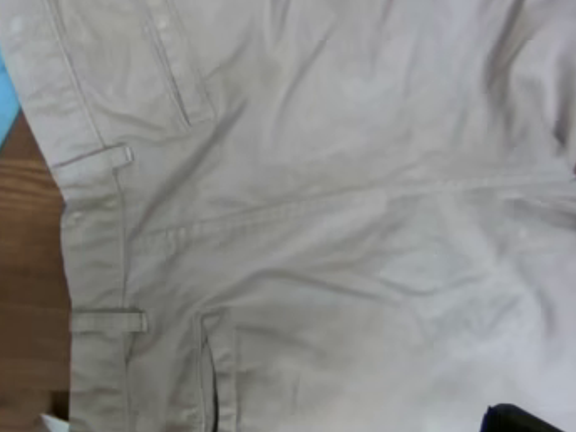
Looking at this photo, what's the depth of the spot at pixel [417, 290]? 38.3 cm.
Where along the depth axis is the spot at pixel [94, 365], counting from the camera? 35.5 cm.
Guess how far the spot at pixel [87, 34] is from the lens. 34.5 cm.
